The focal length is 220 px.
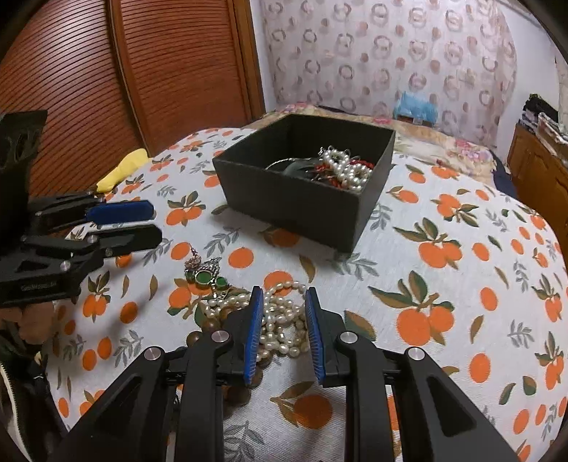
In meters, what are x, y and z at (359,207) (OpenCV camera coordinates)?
(0.046, -0.014, 0.129)

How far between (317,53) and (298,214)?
2121 millimetres

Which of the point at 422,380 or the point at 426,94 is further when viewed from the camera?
the point at 426,94

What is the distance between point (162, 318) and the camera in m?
0.141

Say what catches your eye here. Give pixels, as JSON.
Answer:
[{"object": "pearl strand", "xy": [345, 169]}]

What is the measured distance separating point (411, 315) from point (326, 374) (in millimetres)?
91

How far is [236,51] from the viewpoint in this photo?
95.9cm

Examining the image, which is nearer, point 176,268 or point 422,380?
point 422,380

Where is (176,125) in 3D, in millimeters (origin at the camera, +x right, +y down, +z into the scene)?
(-491, -490, 857)

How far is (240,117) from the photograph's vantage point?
1215mm

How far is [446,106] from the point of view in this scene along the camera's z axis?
127.6 centimetres

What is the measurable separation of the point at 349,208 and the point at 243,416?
0.139 m

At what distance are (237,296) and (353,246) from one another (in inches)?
3.48

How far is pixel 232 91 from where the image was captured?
108.5 cm

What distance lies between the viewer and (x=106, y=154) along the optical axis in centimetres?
63.5

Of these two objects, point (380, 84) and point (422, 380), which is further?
point (380, 84)

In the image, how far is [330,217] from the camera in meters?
0.147

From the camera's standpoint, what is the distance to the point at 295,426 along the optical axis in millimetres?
86
